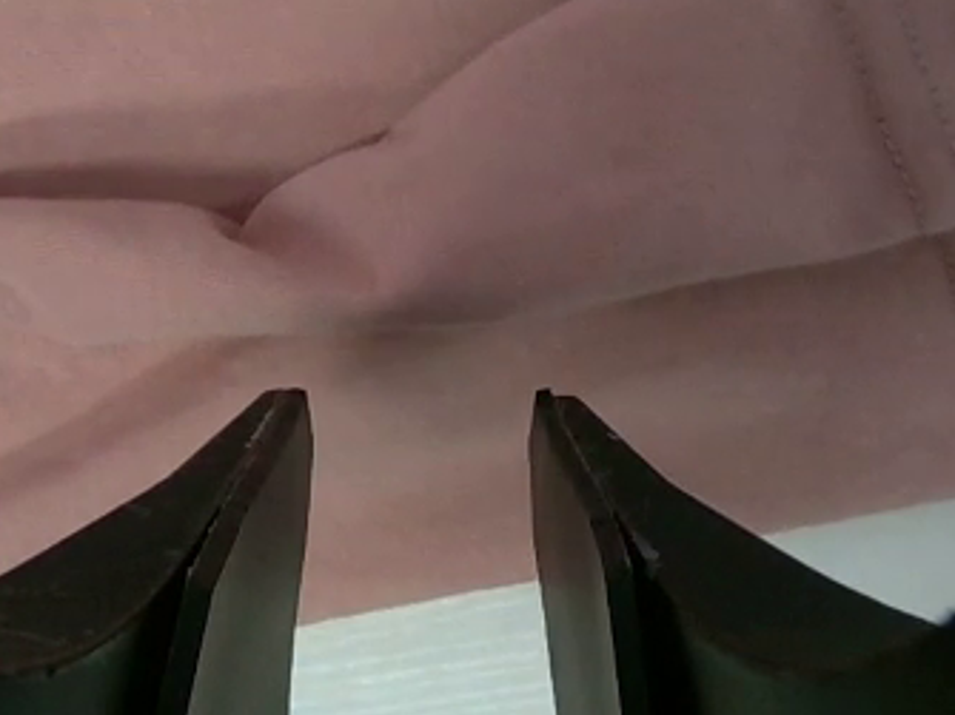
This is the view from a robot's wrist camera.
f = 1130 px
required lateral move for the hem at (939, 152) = right
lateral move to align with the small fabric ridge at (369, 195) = left: 0.7 cm
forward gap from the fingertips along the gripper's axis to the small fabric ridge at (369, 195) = 3.6 cm
